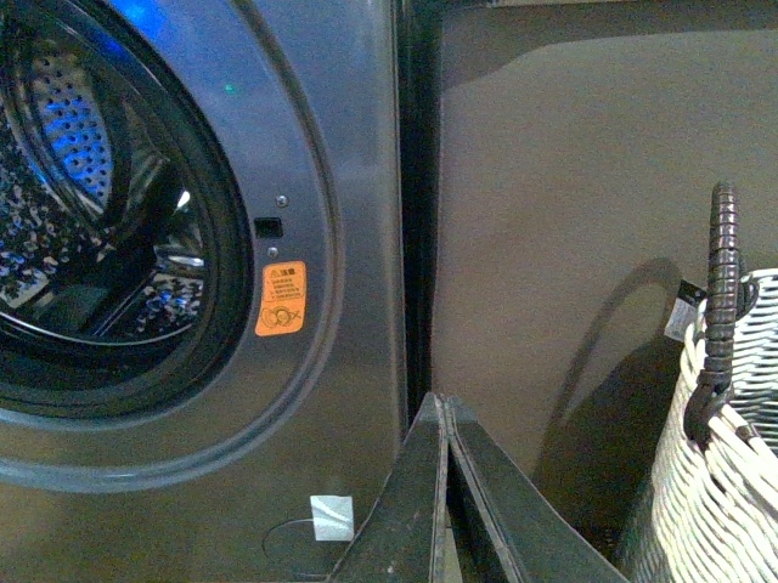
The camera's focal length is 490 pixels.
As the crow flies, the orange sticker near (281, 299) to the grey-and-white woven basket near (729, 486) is 28 cm.
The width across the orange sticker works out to 3 cm.
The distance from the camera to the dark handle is 22 cm.
